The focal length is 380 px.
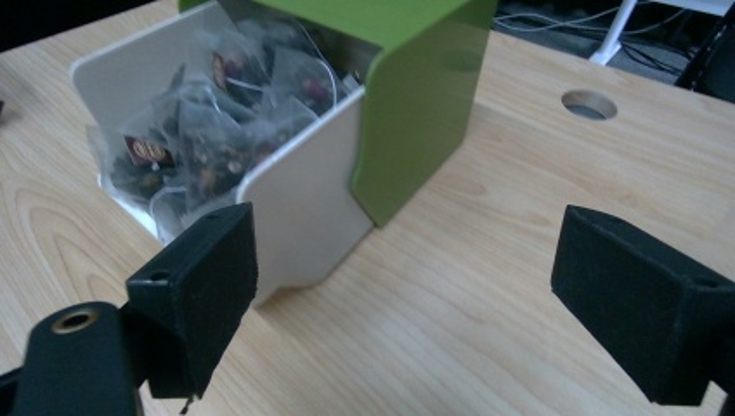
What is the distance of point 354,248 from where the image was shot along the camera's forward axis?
24.9cm

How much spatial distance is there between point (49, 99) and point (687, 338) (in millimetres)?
490

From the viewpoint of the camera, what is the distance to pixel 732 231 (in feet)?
0.844

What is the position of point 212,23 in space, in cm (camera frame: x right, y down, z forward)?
(-9.5, -11.4, 23.1)

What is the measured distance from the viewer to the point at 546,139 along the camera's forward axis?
323mm

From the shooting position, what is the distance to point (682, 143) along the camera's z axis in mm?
319

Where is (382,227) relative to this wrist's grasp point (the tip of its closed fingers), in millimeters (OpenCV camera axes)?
(2, 7, 146)

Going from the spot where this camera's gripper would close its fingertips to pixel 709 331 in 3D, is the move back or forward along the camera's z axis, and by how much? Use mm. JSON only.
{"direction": "back", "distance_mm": 51}

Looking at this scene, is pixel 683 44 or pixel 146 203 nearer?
pixel 146 203

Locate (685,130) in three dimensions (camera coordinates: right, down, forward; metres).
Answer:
(0.281, -0.068, 0.330)

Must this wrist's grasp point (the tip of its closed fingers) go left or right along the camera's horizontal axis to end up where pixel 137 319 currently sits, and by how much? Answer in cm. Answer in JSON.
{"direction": "left", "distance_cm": 4.7}

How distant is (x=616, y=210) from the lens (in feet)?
0.886

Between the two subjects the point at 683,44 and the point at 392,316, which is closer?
the point at 392,316

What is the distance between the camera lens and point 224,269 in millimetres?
76

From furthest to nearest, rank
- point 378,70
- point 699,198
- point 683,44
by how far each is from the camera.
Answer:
1. point 683,44
2. point 699,198
3. point 378,70

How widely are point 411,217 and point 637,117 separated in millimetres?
247

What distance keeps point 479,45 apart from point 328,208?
0.150 m

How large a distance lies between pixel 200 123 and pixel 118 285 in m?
0.126

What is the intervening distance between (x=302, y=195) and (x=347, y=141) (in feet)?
0.107

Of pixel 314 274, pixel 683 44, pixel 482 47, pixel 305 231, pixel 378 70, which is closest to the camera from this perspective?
pixel 378 70

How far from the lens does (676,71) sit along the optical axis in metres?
1.483

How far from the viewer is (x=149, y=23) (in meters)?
0.478

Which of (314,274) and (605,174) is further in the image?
(605,174)

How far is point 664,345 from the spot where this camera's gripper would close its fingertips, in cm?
6.6

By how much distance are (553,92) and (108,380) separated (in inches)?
16.24

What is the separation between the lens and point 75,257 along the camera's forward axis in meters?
0.245

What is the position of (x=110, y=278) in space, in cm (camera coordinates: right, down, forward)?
(-16.2, 4.5, 23.6)
